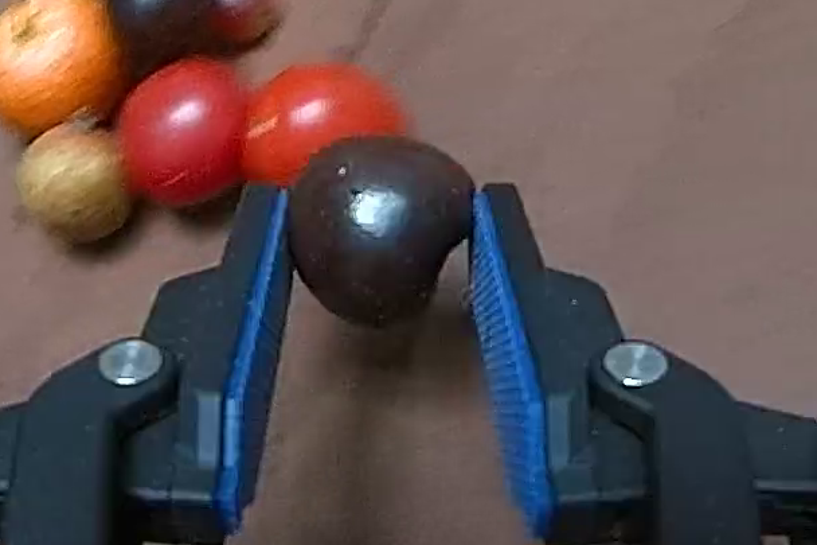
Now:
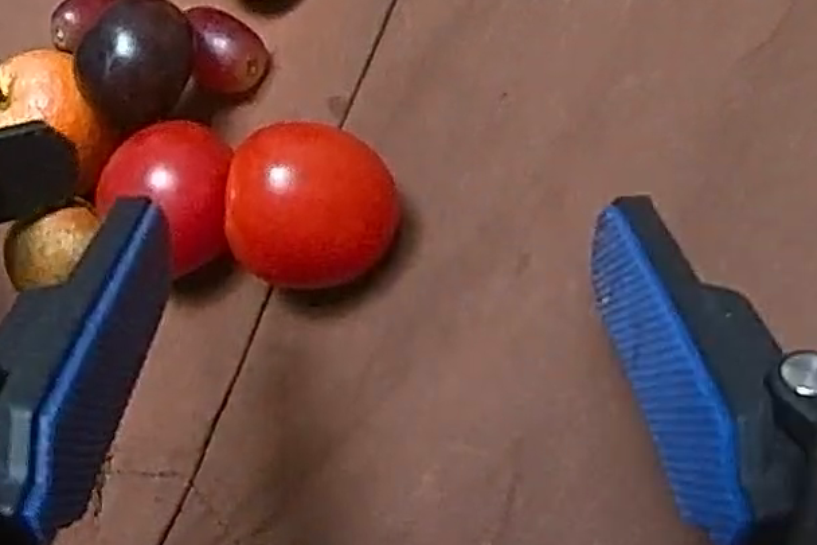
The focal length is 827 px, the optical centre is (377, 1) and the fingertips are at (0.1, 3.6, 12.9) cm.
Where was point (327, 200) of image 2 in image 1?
[358, 131]
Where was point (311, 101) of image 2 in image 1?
[319, 47]
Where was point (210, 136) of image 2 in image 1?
[230, 74]
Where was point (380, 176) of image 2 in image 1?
[402, 113]
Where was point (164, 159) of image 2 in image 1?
[193, 93]
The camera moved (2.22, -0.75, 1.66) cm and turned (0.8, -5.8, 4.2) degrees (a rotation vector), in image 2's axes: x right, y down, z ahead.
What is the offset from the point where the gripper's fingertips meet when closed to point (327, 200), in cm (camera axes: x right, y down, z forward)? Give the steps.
Match in image 1: (358, 131)
Lens distortion: small
With the camera's turn undone = (358, 131) rotated by (-0.8, 5.8, -4.2) degrees = (452, 141)
Parallax in x = 452 - 327 = 125 px
Pixels from centre = 452 - 377 = 75 px
Depth = (focal length * move right - pixels from centre * move ahead) / parallax = (827 * 2.22 - 75 * 1.66) / 125 = (1835.94 - 124.5) / 125 = 1711.44 / 125 = 13.7 cm
Right of the camera = (x - centre x) * depth / focal length = (327 - 377) * 13.7 / 827 = -0.8 cm
Down from the camera = (y - centre y) * depth / focal length = (200 - 1) * 13.7 / 827 = 3.3 cm
From the fingertips = (right, down, depth) - fingertips = (-0.8, 3.3, 13.7) - (0.1, 3.6, 12.9) = (-0.9, -0.3, 0.8) cm
Is that point where the fingertips would close? maybe
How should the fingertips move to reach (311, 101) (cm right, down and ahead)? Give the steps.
Match in image 1: (319, 47)
Lens distortion: small
With the camera's turn undone = (319, 47) rotated by (-0.8, 5.8, -4.2) degrees = (407, 60)
Parallax in x = 407 - 311 = 96 px
Pixels from centre = 407 - 377 = 30 px
Depth = (focal length * move right - pixels from centre * move ahead) / parallax = (827 * 2.22 - 30 * 1.66) / 96 = (1835.94 - 49.8) / 96 = 1786.14 / 96 = 18.6 cm
Right of the camera = (x - centre x) * depth / focal length = (311 - 377) * 18.6 / 827 = -1.5 cm
Down from the camera = (y - centre y) * depth / focal length = (101 - 1) * 18.6 / 827 = 2.2 cm
From the fingertips = (right, down, depth) - fingertips = (-1.5, 2.2, 18.6) - (0.1, 3.6, 12.9) = (-1.6, -1.4, 5.7) cm
Is that point where the fingertips would close? no
